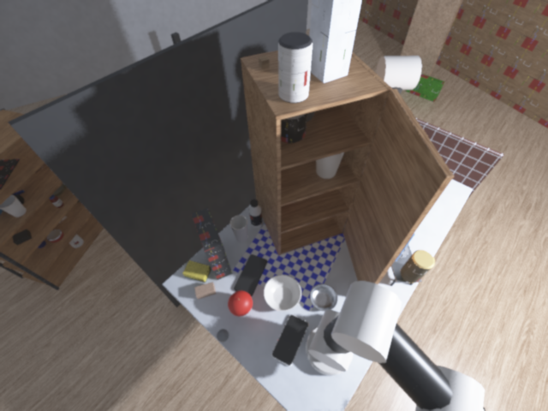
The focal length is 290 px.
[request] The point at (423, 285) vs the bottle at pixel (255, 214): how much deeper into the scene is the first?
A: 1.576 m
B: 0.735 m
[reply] B: 0.735 m
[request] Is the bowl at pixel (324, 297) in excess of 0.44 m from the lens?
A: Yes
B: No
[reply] A: Yes
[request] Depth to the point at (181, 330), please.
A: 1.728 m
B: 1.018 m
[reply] A: 1.728 m
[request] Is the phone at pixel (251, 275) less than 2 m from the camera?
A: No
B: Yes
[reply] B: Yes
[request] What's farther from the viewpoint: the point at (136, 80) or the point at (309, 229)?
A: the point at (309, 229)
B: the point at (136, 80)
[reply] A: the point at (309, 229)
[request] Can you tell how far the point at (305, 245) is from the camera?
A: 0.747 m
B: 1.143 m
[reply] B: 1.143 m
